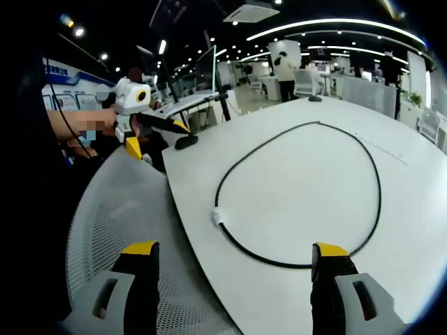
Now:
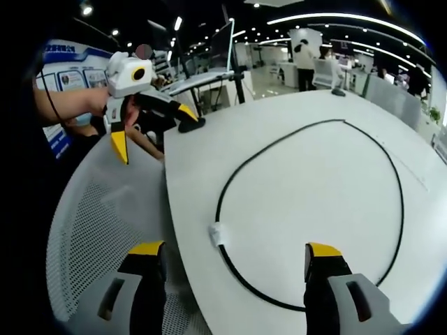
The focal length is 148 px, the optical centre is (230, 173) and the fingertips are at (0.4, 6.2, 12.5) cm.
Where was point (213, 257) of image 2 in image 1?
[215, 235]
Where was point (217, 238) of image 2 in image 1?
[217, 218]
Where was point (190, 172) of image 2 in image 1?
[190, 178]
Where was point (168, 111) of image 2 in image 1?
[165, 126]
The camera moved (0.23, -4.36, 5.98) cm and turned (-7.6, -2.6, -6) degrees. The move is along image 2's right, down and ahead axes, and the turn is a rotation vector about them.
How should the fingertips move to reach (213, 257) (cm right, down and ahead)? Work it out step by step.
Same point in image 1: (215, 235)
Lens distortion: too large to triangulate
Depth ≈ 17.6 cm
Right of the camera ≈ -2.3 cm
Down from the camera ≈ 11.4 cm
From the fingertips = (right, down, depth) - fingertips = (-2.3, 11.4, 17.6) - (0.4, 6.2, 12.5) = (-2.7, 5.2, 5.1) cm
Would closing now pinch that exact spot? no
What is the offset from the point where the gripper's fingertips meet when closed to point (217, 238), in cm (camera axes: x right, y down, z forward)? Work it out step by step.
Same point in image 1: (217, 218)
Lens distortion: too large to triangulate
Depth ≈ 19.6 cm
Right of the camera ≈ -1.8 cm
Down from the camera ≈ 9.3 cm
From the fingertips = (right, down, depth) - fingertips = (-1.8, 9.3, 19.6) - (0.4, 6.2, 12.5) = (-2.2, 3.1, 7.1) cm
Would closing now pinch that exact spot? no
